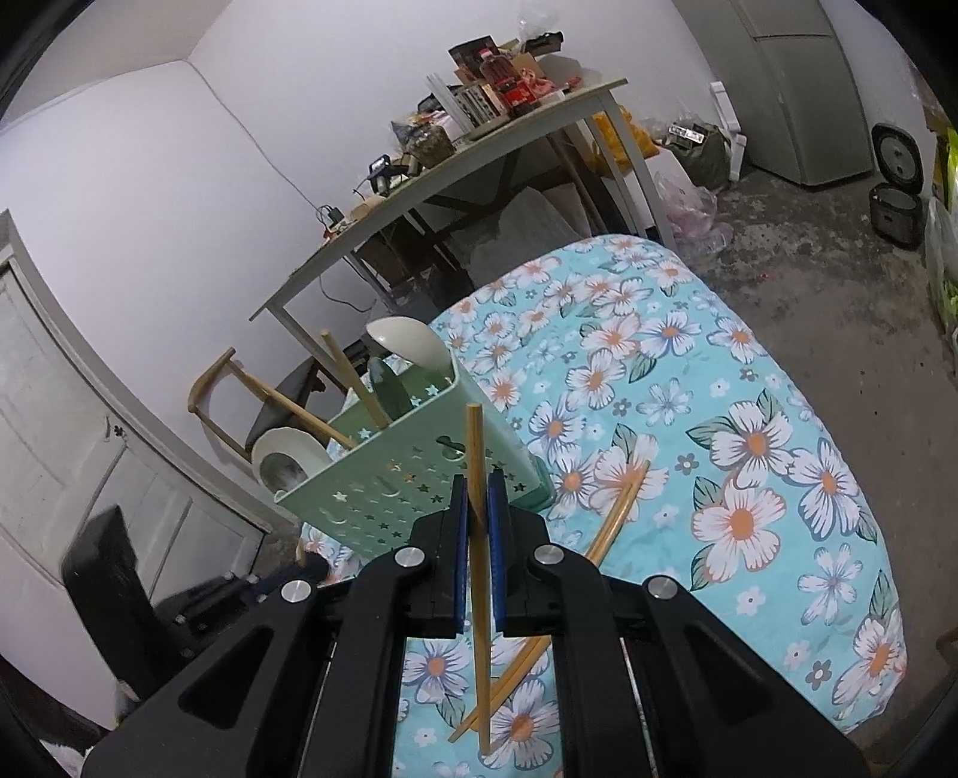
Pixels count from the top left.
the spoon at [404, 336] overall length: 2.2 inches
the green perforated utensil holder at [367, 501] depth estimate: 10.5 inches
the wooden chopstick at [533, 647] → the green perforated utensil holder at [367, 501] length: 6.4 inches
